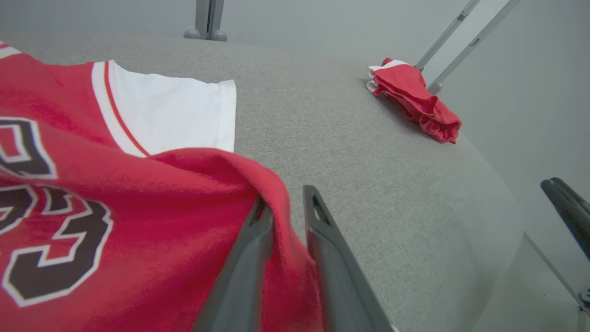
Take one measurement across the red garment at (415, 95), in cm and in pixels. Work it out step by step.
Actual span ≈ 17.4 cm
Edges: (378, 69), (459, 128)
Span in the image = √((459 − 378)² + (128 − 69)²) = 100 px
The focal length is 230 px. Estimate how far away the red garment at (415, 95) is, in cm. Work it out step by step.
Distance = focal length × actual span ÷ span in the image = 230 × 17.4 ÷ 100 = 40.0 cm
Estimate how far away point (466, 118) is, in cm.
104.3
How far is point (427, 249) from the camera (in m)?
0.250
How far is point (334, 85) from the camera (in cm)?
36.6
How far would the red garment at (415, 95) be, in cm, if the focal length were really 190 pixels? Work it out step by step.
Distance = focal length × actual span ÷ span in the image = 190 × 17.4 ÷ 100 = 33.1 cm
